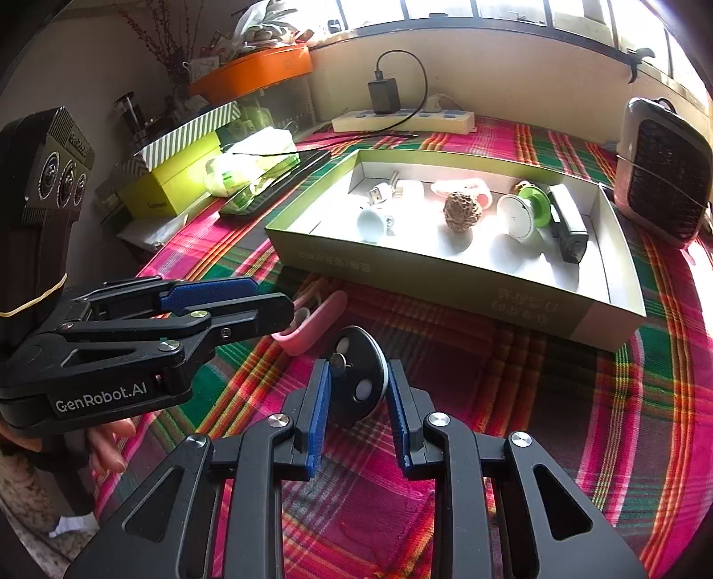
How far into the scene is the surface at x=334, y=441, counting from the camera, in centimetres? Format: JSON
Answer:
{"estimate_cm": 11.7}
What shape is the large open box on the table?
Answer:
Rectangular and shallow
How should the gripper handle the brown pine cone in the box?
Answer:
Close on it gently around its middle so its scales don't break.
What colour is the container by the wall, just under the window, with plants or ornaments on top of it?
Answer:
Orange
